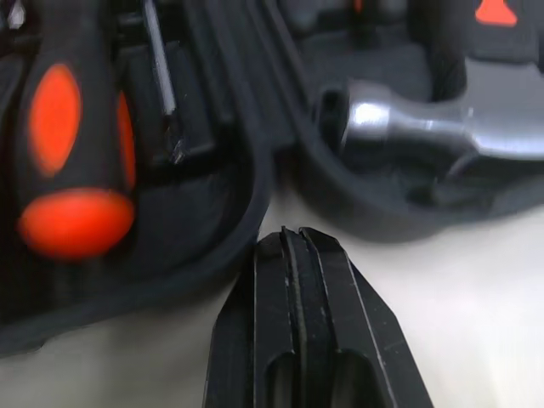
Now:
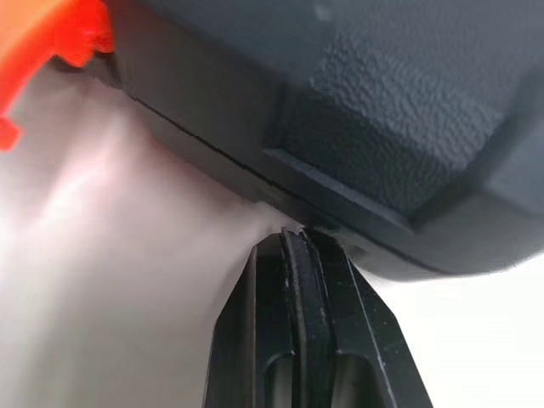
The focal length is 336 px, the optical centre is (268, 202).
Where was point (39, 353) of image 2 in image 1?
out of view
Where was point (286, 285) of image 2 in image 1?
on the gripper
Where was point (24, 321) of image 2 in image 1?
out of view
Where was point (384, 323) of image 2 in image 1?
on the gripper
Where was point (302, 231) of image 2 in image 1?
on the gripper
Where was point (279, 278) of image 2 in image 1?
on the gripper
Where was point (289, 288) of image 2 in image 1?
on the gripper
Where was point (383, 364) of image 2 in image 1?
on the gripper
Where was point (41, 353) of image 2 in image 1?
out of view
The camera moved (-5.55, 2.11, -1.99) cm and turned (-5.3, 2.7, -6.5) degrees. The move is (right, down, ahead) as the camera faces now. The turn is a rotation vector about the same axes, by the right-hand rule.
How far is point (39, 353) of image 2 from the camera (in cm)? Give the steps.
In image 1: out of view, so can't triangulate
Depth by eye ~ 8.1 cm
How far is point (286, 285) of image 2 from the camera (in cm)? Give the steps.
In image 1: it moves with the camera, so can't triangulate
Depth by eye ~ 6.5 cm
